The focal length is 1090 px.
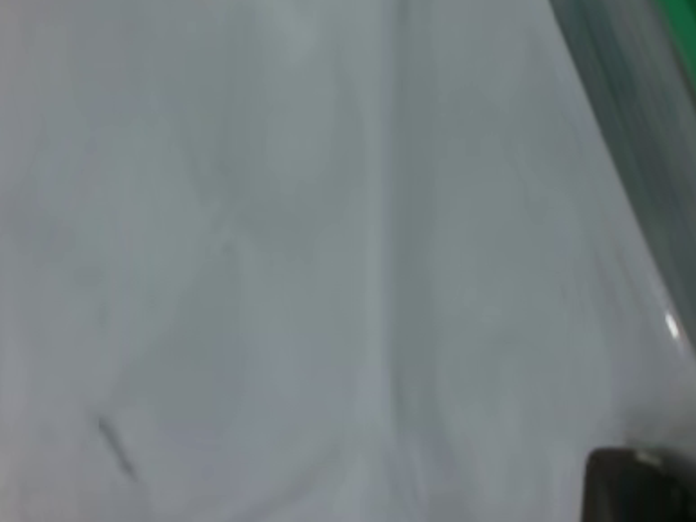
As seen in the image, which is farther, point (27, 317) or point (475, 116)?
point (27, 317)

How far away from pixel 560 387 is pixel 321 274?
51 millimetres

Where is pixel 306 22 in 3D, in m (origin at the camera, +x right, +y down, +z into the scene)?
(-0.007, -0.041, 0.185)

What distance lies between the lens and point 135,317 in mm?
229

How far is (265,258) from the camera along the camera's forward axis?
0.648 ft

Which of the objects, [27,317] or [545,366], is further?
[27,317]

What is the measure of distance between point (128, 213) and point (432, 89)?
8.6cm

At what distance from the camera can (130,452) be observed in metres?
0.233

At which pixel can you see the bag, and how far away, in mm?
(288, 238), 193 mm

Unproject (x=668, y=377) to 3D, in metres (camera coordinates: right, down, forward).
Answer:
(0.041, 0.015, 0.141)

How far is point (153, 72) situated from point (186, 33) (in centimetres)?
1.3

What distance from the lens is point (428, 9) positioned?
0.166m

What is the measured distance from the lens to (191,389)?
0.217 m

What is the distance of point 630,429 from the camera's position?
0.477 ft

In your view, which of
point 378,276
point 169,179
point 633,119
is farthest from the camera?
point 169,179

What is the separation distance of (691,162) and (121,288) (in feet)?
0.436

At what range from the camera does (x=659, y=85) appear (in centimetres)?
13.8

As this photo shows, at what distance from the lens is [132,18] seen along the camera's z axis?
222mm
